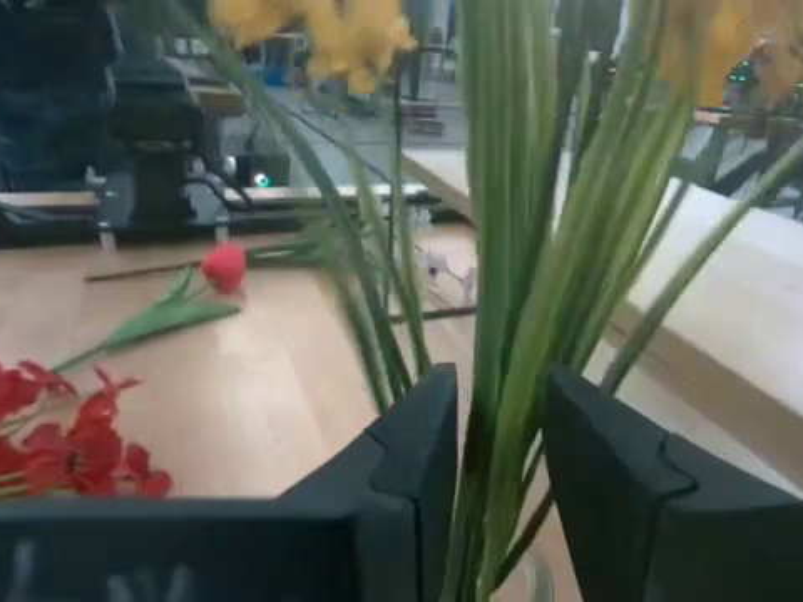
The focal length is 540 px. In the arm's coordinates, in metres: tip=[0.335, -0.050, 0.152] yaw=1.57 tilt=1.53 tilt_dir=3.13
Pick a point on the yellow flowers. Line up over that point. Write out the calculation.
Yellow flowers: at (504, 199)
Where the gripper would land: (505, 388)
Offset right in the picture ≈ -0.003 m
Offset up in the picture ≈ 0.012 m
Picture right, in the arm's axes = (cos(yaw), sin(yaw)) = (cos(1.57), sin(1.57)) = (0.001, 1.000)
Picture up, in the arm's axes = (-sin(yaw), cos(yaw)) = (-1.000, 0.001)
Move = offset right × picture right + offset up × picture up = -0.003 × (0.001, 1.000) + 0.012 × (-1.000, 0.001) = (-0.012, -0.003) m
New position = tip + move = (0.335, -0.050) + (-0.012, -0.003) = (0.323, -0.053) m
Length of the move = √((-0.012)² + (-0.003)²) = 0.012 m
Lined up to begin with (within 0.02 m)? 0.012 < 0.02, so yes
